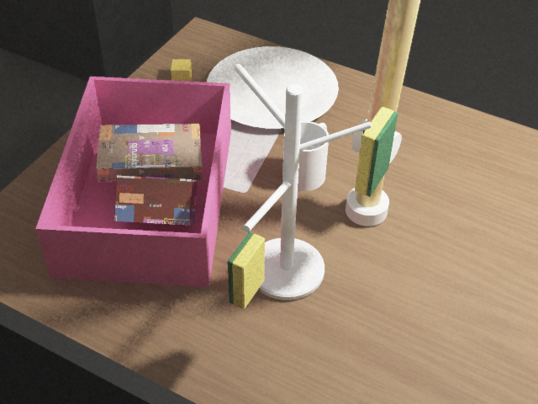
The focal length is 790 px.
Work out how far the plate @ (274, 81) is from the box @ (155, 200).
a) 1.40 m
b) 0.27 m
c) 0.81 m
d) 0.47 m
d) 0.47 m
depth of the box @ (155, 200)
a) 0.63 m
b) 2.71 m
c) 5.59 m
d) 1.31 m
d) 1.31 m
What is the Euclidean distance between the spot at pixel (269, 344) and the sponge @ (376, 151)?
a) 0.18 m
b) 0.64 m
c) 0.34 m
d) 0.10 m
c) 0.34 m
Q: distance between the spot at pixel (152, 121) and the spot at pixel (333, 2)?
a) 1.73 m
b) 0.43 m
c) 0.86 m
a) 1.73 m
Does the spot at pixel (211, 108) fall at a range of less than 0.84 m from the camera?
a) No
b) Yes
a) No
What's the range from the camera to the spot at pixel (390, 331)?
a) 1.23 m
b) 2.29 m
a) 1.23 m
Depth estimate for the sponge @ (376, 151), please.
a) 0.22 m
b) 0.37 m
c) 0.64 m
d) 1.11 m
d) 1.11 m
